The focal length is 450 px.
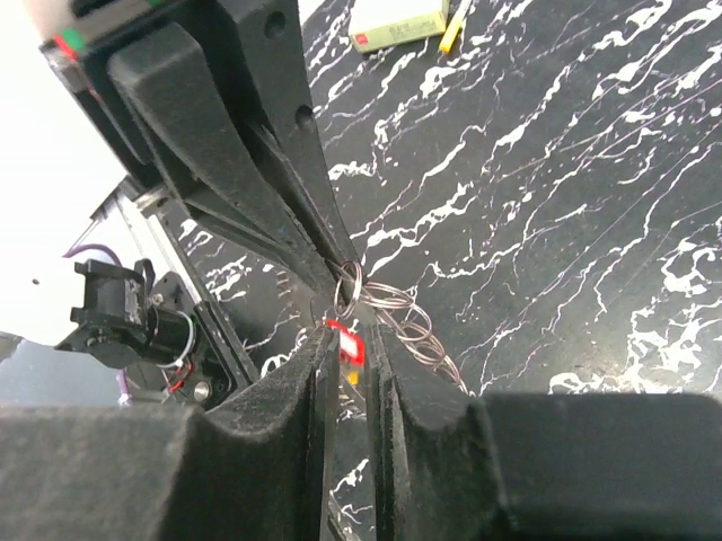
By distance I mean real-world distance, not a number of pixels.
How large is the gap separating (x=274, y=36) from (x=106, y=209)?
68.1cm

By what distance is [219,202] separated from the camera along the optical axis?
0.180m

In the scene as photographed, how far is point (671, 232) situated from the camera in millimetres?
333

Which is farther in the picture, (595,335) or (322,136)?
(322,136)

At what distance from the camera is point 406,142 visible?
473 millimetres

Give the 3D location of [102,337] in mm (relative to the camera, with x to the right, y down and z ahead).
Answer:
(-232, 56, 394)

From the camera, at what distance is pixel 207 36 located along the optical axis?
0.410 feet

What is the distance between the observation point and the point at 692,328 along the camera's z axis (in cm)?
30.7

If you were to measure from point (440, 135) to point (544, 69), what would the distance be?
11.6cm

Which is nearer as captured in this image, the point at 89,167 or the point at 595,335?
the point at 595,335

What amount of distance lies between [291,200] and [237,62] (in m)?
0.052

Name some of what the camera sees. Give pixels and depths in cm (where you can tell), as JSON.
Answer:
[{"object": "red key", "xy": [345, 342]}, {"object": "yellow-tipped pen", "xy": [454, 27], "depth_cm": 48.7}, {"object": "cream box", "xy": [394, 23], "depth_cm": 49.7}]

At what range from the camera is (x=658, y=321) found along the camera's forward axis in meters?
0.317

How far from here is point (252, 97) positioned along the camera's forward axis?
138 mm

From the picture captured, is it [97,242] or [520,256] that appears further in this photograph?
[97,242]

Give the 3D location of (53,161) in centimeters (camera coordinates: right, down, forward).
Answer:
(-42.9, -15.7, 61.0)

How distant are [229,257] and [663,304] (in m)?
0.437

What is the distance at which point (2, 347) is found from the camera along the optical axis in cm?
68.6
